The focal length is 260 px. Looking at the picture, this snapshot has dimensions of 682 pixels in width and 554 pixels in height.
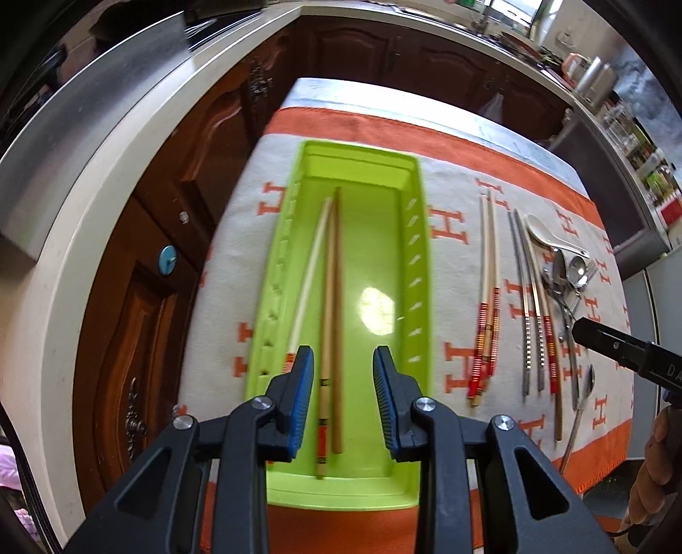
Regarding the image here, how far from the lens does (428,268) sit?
185 millimetres

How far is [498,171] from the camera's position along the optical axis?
1.021ft

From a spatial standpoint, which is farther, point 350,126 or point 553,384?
point 350,126

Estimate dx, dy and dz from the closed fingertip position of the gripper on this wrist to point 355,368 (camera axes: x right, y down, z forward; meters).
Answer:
(0.013, 0.027, 0.067)

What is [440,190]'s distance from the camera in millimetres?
277

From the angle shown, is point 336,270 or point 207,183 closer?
point 336,270

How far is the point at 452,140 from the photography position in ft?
1.06

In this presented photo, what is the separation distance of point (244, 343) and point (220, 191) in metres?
0.34

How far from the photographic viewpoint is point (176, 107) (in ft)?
0.62

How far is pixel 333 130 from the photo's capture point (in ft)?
0.97

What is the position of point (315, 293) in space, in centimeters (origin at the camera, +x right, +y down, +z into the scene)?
(-2.0, 0.4, 21.5)

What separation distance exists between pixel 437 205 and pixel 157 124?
312 mm

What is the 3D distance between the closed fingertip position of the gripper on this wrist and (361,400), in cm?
8.0

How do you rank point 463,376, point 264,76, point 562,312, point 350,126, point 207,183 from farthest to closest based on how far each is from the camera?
point 264,76
point 207,183
point 350,126
point 562,312
point 463,376

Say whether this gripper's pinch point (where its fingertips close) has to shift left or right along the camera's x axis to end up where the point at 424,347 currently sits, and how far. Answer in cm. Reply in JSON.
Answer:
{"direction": "right", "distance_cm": 5.9}

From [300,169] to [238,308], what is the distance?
13.7 cm

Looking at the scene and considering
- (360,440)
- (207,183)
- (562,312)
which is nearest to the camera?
(360,440)

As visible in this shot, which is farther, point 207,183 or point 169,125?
point 207,183

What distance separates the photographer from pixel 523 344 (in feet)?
0.72

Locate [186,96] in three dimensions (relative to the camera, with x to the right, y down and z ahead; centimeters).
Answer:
(-17.4, -22.0, 19.9)

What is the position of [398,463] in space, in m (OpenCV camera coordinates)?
(0.046, 0.136, 0.167)

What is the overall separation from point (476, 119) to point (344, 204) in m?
0.37

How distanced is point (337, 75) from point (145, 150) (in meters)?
0.84

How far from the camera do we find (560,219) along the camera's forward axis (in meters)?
0.30

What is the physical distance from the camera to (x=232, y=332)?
19.9 cm

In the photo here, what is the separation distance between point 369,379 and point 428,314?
0.07 meters

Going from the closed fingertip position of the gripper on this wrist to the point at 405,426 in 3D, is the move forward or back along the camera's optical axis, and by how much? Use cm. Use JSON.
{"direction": "back", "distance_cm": 6.1}
